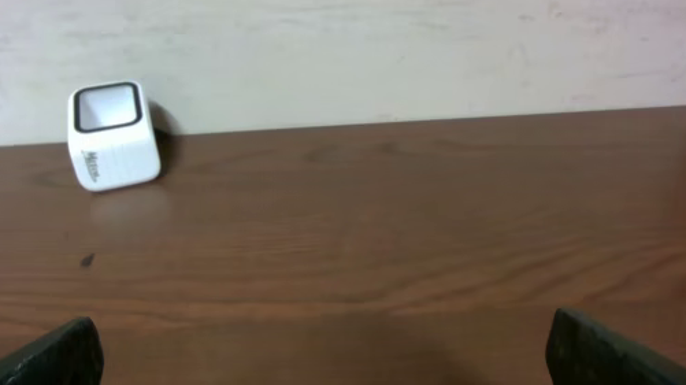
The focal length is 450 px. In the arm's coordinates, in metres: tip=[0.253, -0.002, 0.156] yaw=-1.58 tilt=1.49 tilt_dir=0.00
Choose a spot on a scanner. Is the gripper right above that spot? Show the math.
Scanner: pixel (112, 134)
Going straight down, the gripper lands: below the picture
Error right in the picture ≈ -0.220 m
Error up in the picture ≈ 0.362 m
Picture right, in the arm's axes = (cos(yaw), sin(yaw)) = (cos(-1.58), sin(-1.58)) = (-0.009, -1.000)
Picture up, in the arm's axes = (-sin(yaw), cos(yaw)) = (1.000, -0.009)
Move = error right × picture right + error up × picture up = -0.220 × (-0.009, -1.000) + 0.362 × (1.000, -0.009) = (0.364, 0.217) m
New position = tip + move = (0.253, -0.002) + (0.364, 0.217) = (0.617, 0.215) m
Length of the move = √(0.364² + 0.217²) = 0.424 m
Lined up (within 0.02 m)? 0.424 ≥ 0.02, so no
